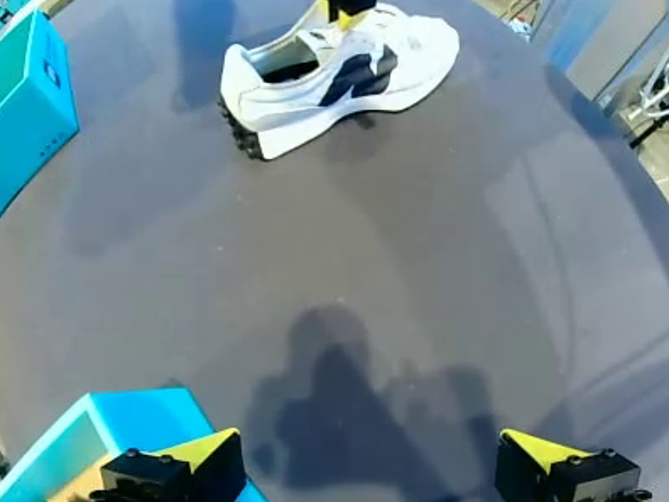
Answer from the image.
[request] Q: distance between the shoe seen at (343, 65) and the surface at (357, 240)?
[reply] approx. 172 mm
[request] 400 mm: is the shoe seen at (343, 65) farther than that from the camera?
[reply] no
[request] From the camera, how far is the surface at (448, 318)?
[reply] approx. 313 mm
[request] Depth reading at the surface at (367, 499)?
[reply] approx. 263 mm
[request] Tell me which of the surface at (372, 0) and the surface at (522, 49) sits nearer to the lens.
[reply] the surface at (372, 0)
[request] Is it the case that the surface at (179, 392) lies farther from the camera than the surface at (261, 66)?
[reply] no
[request] In this picture, how far from the camera is the surface at (357, 240)?
[reply] approx. 339 mm
[request] Estimate how far the surface at (179, 392) lies from the surface at (367, 499) in the physical scene.
[reply] approx. 196 mm
